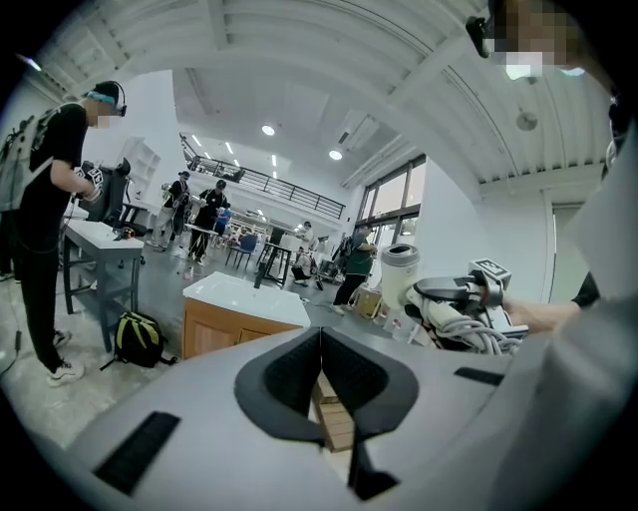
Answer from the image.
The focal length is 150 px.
Tell me the distance between the sink counter at (239, 294) and the dryer at (401, 271).
A: 2.5 ft
B: 3.6 ft
C: 1.8 ft
A: 2.5 ft
how far past the dryer at (401, 271) is the sink counter at (239, 294), depth-wise
A: 3.8 ft
B: 1.6 ft
C: 2.5 ft
D: 1.1 ft
B: 1.6 ft
Which would the camera see as farther away: the point at (310, 169) or the point at (450, 216)?
A: the point at (450, 216)
B: the point at (310, 169)
B: the point at (310, 169)
